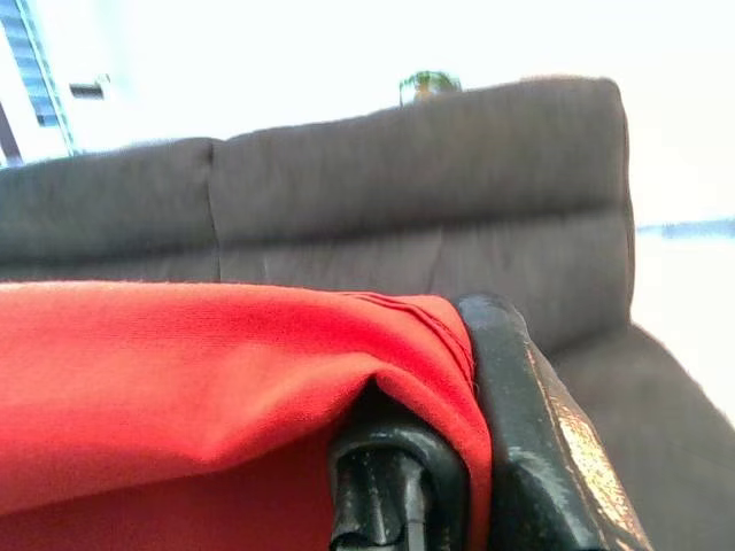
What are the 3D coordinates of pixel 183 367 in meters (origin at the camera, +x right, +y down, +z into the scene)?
(-0.023, 0.012, 0.058)

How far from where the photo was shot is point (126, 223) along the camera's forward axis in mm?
827

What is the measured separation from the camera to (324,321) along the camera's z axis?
0.06 m

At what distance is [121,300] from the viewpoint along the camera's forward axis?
62 mm

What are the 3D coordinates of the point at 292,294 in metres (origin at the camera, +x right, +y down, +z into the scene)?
(-0.010, 0.003, 0.061)

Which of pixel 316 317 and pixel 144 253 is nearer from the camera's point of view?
pixel 316 317

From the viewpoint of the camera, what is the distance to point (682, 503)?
0.39m

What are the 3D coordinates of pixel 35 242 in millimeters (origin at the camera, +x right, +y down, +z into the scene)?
(-617, -53, 867)

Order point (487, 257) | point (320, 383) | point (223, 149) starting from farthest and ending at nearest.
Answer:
point (223, 149) → point (487, 257) → point (320, 383)

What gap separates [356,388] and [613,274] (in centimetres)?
71.1

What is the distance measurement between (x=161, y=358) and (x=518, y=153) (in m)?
0.65

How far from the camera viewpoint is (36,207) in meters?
0.84

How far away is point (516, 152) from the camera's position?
640 mm

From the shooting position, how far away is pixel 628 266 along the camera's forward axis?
67.6 cm

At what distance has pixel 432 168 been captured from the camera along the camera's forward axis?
663 mm

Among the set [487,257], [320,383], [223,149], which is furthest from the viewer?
[223,149]

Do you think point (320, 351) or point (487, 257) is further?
point (487, 257)

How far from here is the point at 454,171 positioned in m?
0.66

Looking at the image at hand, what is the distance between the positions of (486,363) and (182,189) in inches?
32.50

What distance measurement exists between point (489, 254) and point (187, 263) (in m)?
0.53

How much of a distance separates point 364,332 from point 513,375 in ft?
0.07

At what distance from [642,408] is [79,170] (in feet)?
3.08

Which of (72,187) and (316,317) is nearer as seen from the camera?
(316,317)
